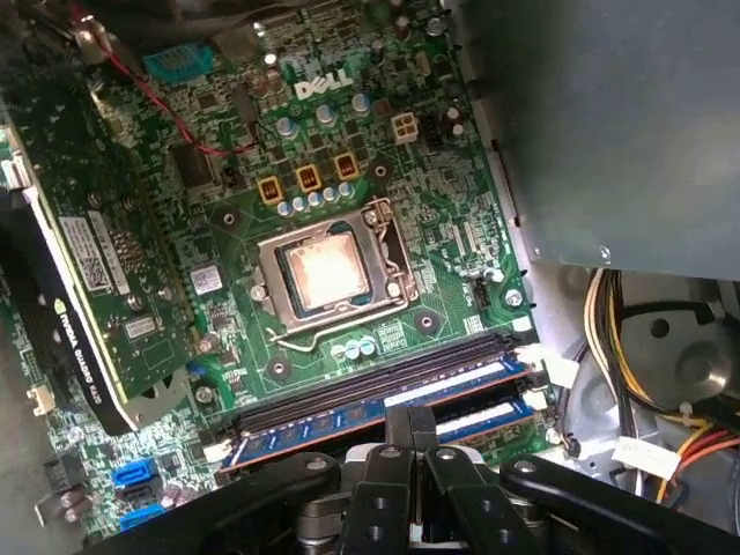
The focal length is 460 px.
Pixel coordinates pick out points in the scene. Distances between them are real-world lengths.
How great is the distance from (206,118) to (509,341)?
17.4 centimetres

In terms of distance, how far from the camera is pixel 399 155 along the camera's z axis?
0.704 feet

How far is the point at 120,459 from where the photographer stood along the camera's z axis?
0.224 m

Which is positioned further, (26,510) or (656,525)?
(26,510)

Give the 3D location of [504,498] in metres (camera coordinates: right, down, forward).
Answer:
(0.027, 0.044, 0.093)

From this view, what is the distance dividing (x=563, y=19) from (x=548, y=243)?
0.298ft

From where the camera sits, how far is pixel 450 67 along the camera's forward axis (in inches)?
8.30

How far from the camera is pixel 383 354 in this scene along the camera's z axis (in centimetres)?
22.2

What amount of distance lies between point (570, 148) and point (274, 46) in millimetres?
141

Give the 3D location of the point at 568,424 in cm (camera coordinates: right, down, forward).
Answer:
(10.2, 7.4, 23.5)

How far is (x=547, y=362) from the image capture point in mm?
226

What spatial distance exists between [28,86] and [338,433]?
0.169 meters

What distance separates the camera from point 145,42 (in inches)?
6.06

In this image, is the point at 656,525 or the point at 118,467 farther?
the point at 118,467

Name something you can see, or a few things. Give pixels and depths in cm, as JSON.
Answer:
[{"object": "graphics card", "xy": [81, 266], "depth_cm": 14.9}, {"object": "processor socket", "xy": [330, 271], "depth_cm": 21.3}, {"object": "grey power-supply box", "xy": [612, 127], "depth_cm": 12.8}]

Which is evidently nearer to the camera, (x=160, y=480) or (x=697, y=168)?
(x=697, y=168)

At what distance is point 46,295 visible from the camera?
0.488 feet

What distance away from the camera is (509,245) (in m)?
0.219
